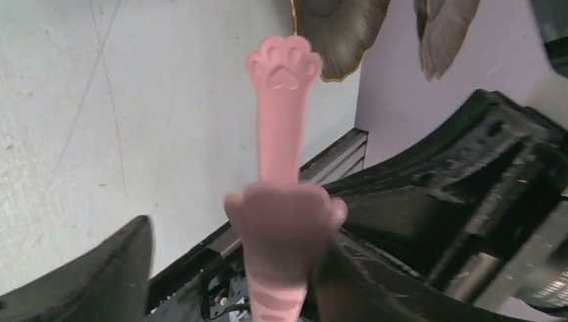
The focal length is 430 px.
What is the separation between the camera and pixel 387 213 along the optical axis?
19.5 cm

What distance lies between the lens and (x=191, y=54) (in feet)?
1.116

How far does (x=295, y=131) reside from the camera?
0.627 feet

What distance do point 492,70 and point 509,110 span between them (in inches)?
18.57

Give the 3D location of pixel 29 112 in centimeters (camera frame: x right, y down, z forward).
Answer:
(-15.1, -2.9, 23.6)

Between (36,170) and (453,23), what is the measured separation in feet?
1.386

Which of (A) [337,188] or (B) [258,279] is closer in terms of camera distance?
(B) [258,279]

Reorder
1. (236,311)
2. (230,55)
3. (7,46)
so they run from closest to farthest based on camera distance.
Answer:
(7,46)
(230,55)
(236,311)

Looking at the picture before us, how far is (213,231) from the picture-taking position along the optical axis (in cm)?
43.8

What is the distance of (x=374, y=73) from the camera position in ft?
2.273

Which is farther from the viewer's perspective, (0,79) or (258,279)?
(0,79)

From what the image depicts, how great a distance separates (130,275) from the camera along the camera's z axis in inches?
4.65

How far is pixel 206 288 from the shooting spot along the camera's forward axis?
0.442 m

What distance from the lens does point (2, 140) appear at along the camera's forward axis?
8.93 inches

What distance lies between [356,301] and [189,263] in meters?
0.344

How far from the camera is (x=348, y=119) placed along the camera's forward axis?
66.1cm

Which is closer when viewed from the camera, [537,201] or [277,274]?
[277,274]

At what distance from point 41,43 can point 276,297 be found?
20.0cm

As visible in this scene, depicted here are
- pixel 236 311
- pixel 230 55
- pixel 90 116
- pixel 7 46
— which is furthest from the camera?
pixel 236 311

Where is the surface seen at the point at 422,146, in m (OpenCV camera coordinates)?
(0.064, -0.007, 0.207)

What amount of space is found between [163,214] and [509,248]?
0.888 ft

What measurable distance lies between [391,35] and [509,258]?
531mm

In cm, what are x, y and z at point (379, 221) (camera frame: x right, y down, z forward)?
(4.2, 2.7, 19.7)
